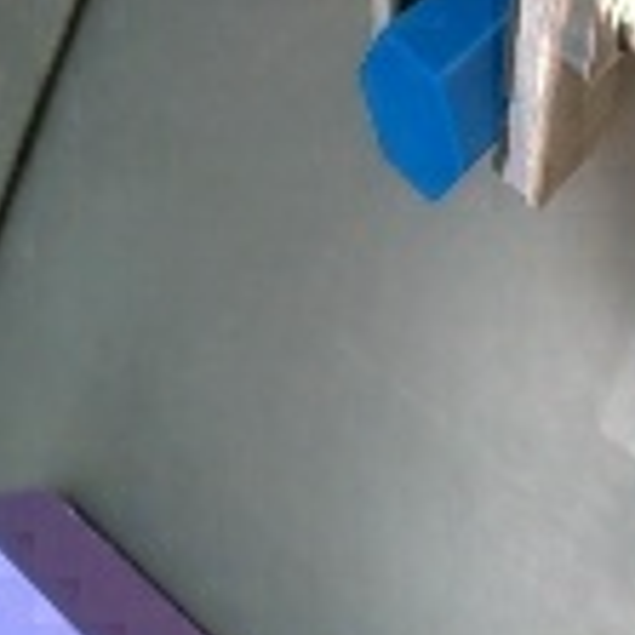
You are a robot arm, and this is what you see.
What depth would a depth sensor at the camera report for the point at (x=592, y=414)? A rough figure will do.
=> 283 mm
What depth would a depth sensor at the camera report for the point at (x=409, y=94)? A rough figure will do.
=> 138 mm
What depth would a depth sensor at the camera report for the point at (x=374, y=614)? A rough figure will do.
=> 313 mm
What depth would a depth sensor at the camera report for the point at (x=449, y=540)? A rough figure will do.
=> 302 mm
